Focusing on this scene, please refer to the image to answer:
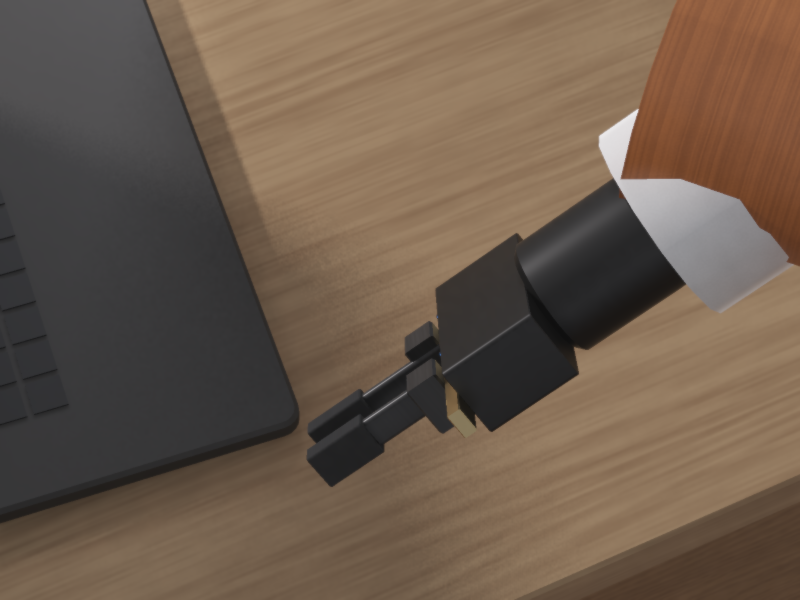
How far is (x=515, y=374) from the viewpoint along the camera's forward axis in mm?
865

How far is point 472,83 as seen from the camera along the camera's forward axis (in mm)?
1127

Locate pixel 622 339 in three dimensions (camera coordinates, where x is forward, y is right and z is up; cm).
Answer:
(105.2, 10.3, -1.8)

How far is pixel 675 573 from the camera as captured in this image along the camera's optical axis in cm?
170.1

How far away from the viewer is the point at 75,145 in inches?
42.92

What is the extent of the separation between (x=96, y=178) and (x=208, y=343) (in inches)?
4.20

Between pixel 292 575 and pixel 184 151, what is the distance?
223mm

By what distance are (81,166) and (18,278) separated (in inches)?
2.68

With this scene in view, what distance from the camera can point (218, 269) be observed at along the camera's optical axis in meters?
1.055

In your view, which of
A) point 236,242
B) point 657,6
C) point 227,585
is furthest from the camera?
point 657,6

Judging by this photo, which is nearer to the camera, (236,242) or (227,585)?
(227,585)

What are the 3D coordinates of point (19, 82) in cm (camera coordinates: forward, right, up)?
(110.9, -18.6, 10.6)

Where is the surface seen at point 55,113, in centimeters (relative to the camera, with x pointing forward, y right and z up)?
(110.0, -16.7, 9.0)

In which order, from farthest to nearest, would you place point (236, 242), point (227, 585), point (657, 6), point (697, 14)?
point (657, 6), point (236, 242), point (227, 585), point (697, 14)

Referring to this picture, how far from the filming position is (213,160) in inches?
43.35

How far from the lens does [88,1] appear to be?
3.725 ft

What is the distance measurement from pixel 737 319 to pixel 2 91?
1.217 ft

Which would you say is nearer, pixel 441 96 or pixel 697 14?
pixel 697 14

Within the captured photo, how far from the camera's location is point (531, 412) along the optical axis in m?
1.032

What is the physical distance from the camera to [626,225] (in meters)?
0.861

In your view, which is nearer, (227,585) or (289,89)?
(227,585)

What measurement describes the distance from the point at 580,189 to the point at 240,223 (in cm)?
16.4

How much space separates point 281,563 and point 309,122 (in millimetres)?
236
